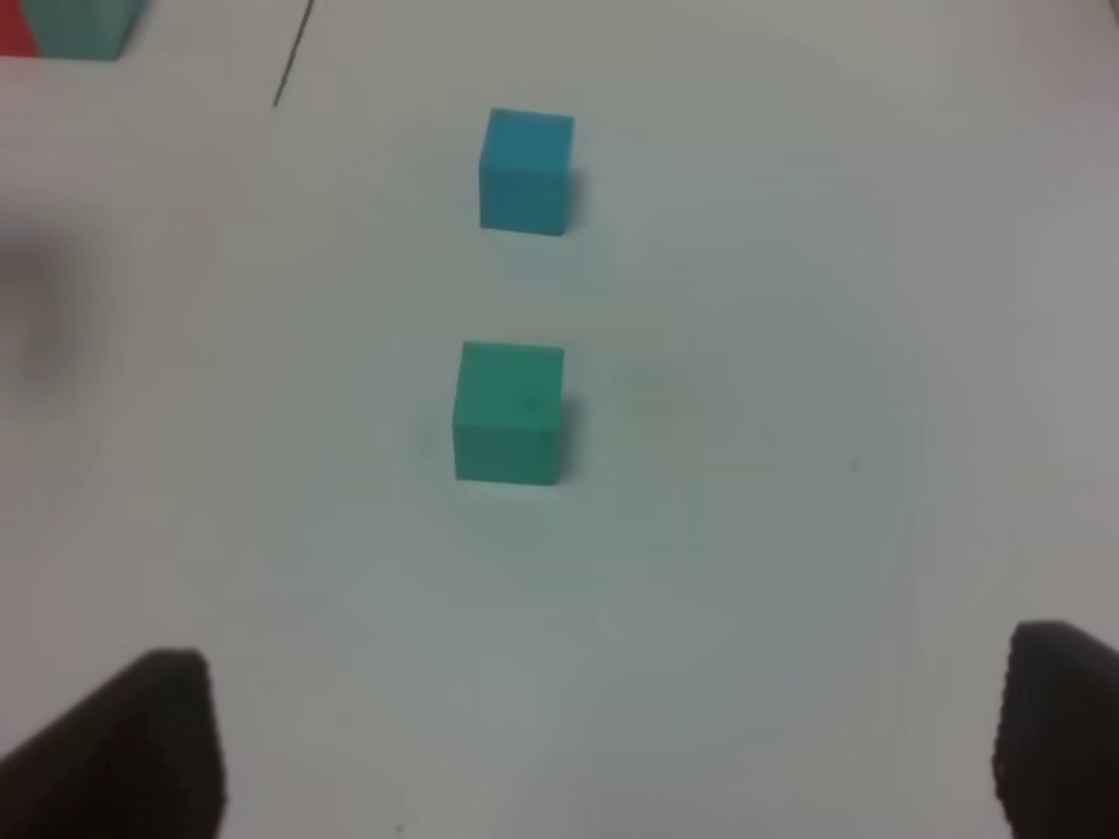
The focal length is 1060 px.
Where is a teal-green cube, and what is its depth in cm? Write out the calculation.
Location: (511, 383)
Edge pixels: (505, 482), (510, 345)
Apparent size = sqrt((510 - 505)**2 + (482 - 345)**2) = 137 px
True size ~ 5.4 cm
Depth = focal length * true size / apparent size = 1060 * 5.4 / 137 = 41.8 cm
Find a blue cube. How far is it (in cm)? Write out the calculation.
Location: (527, 152)
Edge pixels: (519, 232), (531, 112)
Apparent size = sqrt((531 - 519)**2 + (232 - 112)**2) = 121 px
True size ~ 5.6 cm
Depth = focal length * true size / apparent size = 1060 * 5.6 / 121 = 49.1 cm
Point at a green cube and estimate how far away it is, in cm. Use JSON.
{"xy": [91, 30], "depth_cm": 55.0}
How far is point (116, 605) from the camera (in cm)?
37.9
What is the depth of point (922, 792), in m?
0.36
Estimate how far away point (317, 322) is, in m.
0.47
